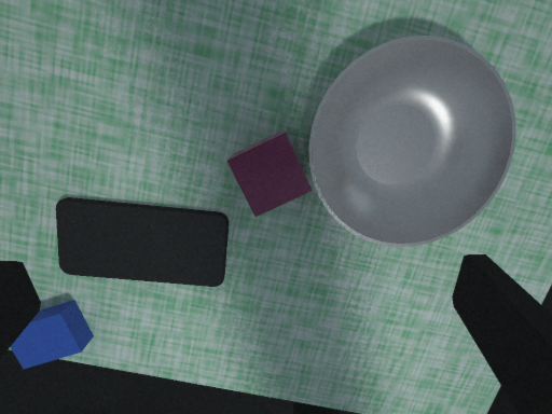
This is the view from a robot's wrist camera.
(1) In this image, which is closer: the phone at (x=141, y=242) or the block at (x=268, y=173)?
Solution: The block.
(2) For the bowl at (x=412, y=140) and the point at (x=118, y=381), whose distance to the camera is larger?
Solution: The point at (x=118, y=381).
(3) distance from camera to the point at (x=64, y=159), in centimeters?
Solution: Approx. 30.7 centimetres.
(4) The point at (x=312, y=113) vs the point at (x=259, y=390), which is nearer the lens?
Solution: The point at (x=312, y=113).
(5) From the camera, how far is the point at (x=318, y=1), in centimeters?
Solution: Approx. 28.1 centimetres.
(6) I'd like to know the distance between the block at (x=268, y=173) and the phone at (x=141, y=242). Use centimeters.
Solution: Approx. 14.7 centimetres.
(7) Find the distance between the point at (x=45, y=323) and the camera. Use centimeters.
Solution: Approx. 32.2 centimetres.
